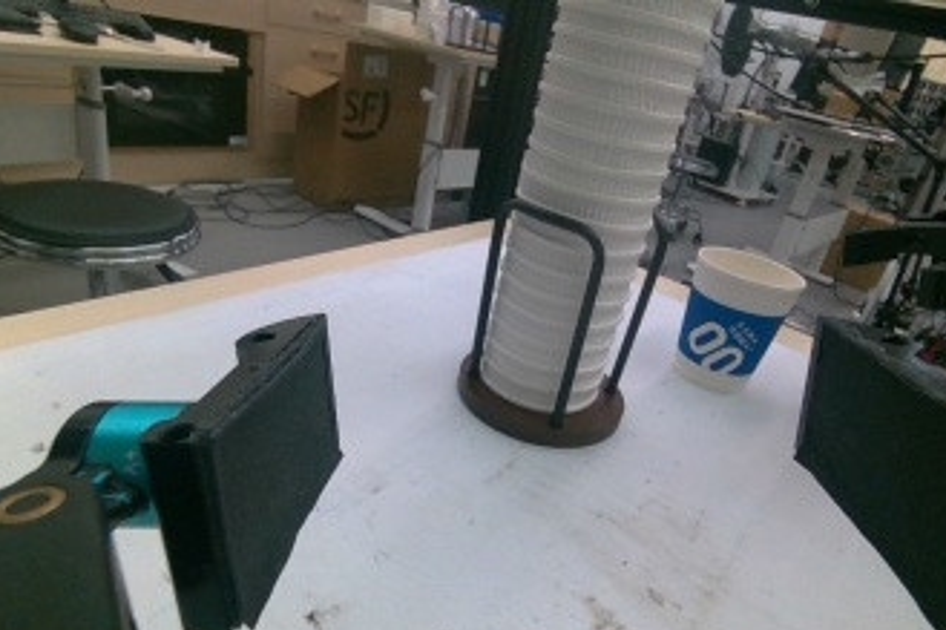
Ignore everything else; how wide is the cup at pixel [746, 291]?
Roughly 64 millimetres.
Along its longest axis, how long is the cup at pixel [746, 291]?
Roughly 107 millimetres.
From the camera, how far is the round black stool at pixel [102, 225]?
Roughly 1001 millimetres.
